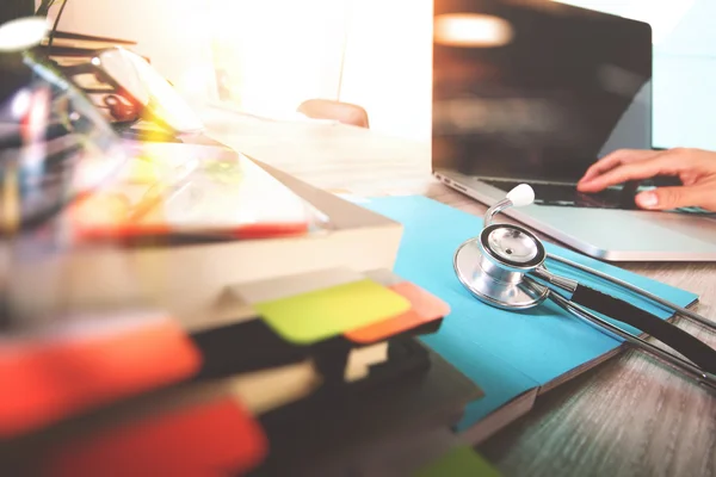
Operator: Could you tell me the width of the stethoscope chest piece at (x=501, y=267) (centimetres)? A rough figure will do. Just the number.
Robot: 4
Operator: Which is closer to where the photo was taken from, the stethoscope chest piece at (x=501, y=267) or the orange sticky note at (x=403, y=320)?
Robot: orange sticky note
Operator: i need the depth for the green sticky note at (x=331, y=310)
(in centimetres) A rough figure will do. Just the number.
Robot: 14
Operator: depth of the laptop keyboard
(in centimetres) A rough figure will do. Just the number.
Robot: 45
